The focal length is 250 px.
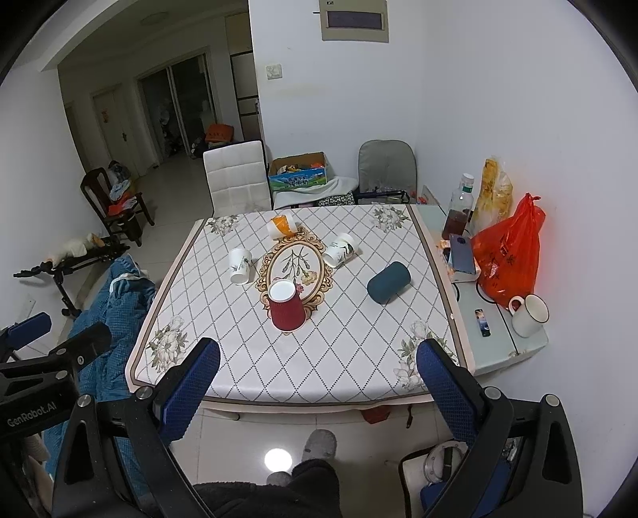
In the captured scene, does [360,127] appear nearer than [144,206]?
Yes

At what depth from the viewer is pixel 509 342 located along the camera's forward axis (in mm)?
476

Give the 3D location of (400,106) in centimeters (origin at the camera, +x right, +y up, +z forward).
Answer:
(49.2, 96.5, 114.0)

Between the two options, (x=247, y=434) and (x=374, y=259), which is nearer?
(x=374, y=259)

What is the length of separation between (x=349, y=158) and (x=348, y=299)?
3.673 feet

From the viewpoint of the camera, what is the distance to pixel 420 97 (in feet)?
3.525

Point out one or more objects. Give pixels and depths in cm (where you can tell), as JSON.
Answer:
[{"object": "side shelf", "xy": [498, 346], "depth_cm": 47.6}, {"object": "red bag", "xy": [507, 255], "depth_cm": 53.1}, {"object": "white mug", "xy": [528, 314]}]

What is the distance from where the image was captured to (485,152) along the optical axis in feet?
2.214

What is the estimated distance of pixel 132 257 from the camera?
1926 millimetres

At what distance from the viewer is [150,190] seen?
2979mm

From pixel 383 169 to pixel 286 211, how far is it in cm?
81.9

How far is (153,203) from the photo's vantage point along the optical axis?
8.662ft

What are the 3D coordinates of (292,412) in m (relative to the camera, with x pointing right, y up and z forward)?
(-0.053, -0.312, 0.479)

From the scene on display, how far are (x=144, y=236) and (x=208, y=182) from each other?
144.3cm

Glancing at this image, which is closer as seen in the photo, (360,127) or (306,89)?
(306,89)

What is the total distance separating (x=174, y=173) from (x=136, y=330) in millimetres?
3426

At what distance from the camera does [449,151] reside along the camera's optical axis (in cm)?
95.7

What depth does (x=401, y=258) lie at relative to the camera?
2.298 ft
